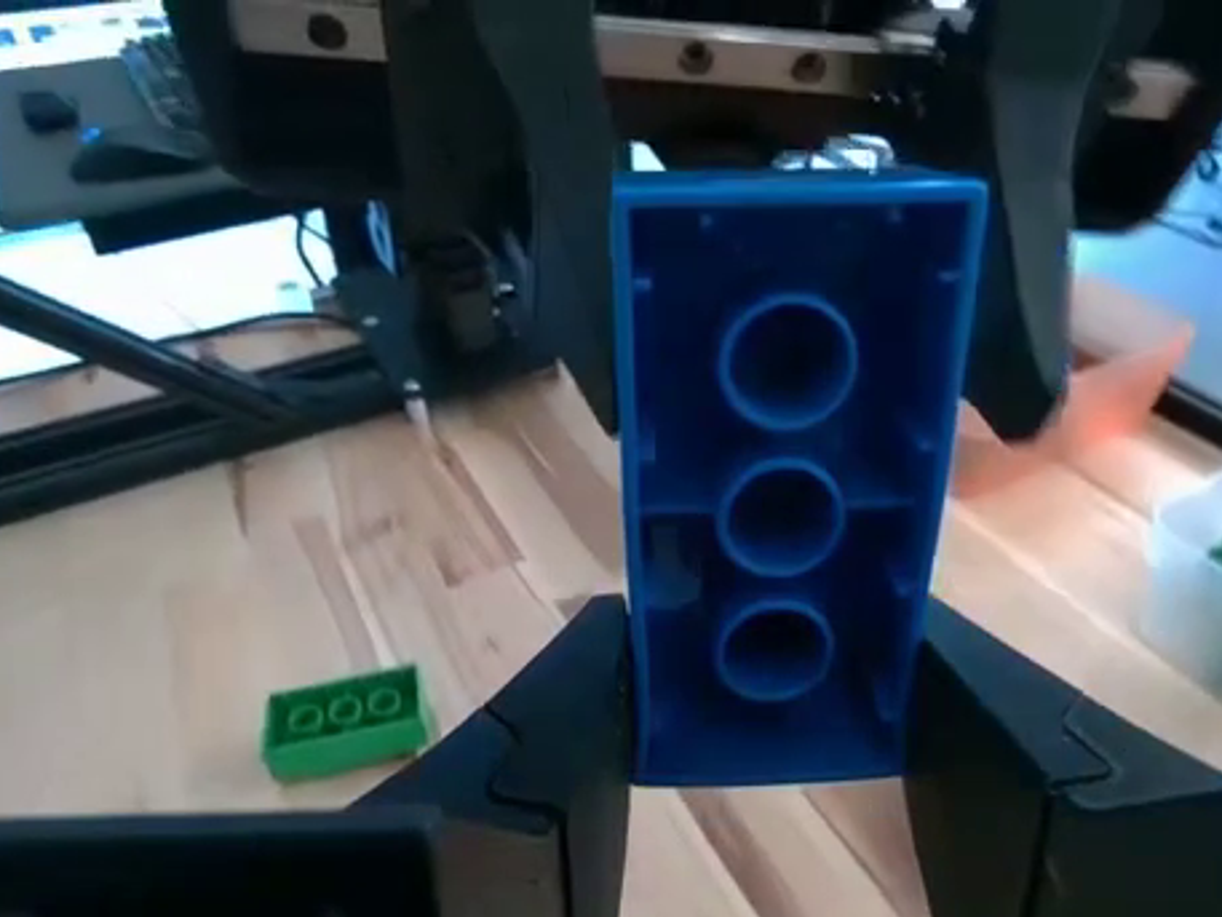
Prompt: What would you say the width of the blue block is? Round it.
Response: The blue block: about 3 cm.

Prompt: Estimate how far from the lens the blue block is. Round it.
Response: I'd estimate 8 cm.

